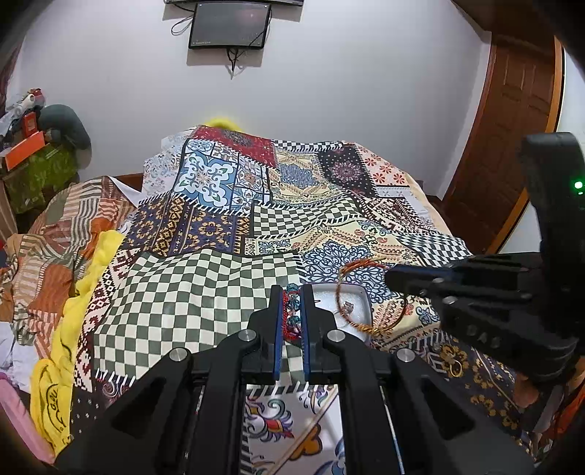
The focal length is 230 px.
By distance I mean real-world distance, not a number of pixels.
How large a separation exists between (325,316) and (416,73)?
1.793m

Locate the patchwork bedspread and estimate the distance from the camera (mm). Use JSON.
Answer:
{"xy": [219, 227], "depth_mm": 372}

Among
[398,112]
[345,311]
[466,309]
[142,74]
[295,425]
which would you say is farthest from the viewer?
[398,112]

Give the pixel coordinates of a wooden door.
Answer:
[512, 121]

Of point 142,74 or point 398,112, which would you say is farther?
point 398,112

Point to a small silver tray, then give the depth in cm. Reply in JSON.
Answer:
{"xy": [356, 296], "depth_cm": 23.1}

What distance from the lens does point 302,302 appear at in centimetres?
10.7

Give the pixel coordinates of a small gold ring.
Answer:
[456,369]

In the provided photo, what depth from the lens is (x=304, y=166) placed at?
2.124 feet

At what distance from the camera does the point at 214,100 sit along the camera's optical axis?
1.034 metres

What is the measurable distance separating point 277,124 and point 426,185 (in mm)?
1511

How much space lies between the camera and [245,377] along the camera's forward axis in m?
0.065

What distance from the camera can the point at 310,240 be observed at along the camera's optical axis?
333 millimetres

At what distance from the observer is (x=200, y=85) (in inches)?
37.36

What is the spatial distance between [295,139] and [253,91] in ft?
1.351

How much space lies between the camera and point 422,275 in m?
0.134

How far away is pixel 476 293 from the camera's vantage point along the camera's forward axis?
0.298ft

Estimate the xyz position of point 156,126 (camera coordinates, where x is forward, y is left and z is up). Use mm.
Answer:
(1014, 793, 630)

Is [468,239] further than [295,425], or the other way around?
[468,239]

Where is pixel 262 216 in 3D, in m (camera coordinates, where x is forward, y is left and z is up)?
(0.430, 0.060, 0.037)

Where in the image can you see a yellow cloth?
(74,321)

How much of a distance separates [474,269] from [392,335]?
4.82 inches
